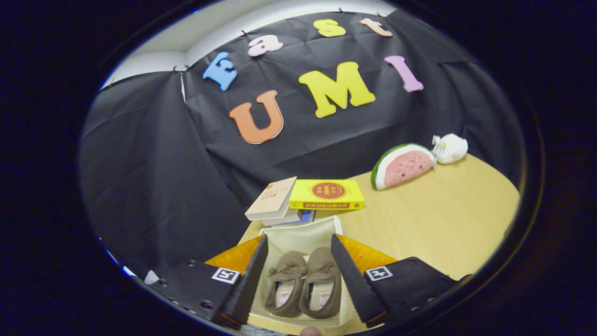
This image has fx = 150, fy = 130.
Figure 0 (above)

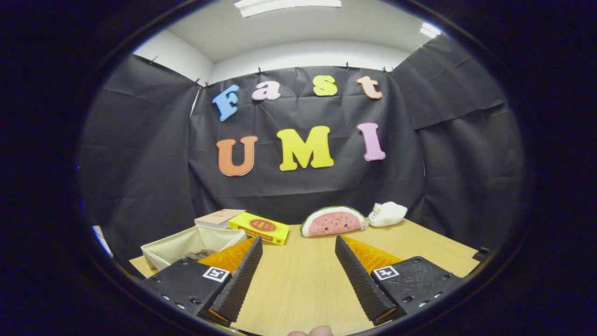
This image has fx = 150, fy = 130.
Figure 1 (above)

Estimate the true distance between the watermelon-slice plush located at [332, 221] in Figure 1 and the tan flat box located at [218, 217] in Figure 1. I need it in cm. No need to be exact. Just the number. 57
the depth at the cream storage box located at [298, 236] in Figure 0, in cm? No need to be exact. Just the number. 32
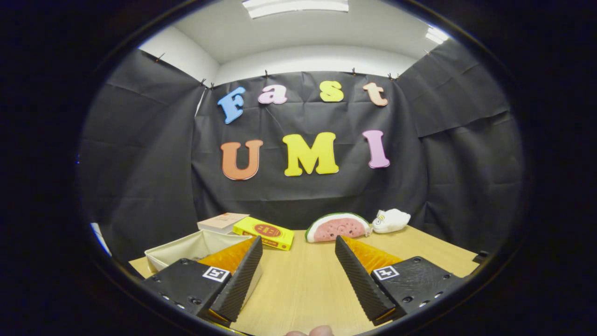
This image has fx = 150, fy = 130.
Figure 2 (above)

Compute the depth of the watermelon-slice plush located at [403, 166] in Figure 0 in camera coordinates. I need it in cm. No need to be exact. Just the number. 50
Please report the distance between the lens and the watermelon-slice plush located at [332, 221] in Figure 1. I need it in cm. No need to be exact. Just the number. 64
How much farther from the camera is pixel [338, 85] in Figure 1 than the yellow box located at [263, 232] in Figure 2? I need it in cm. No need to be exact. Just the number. 40
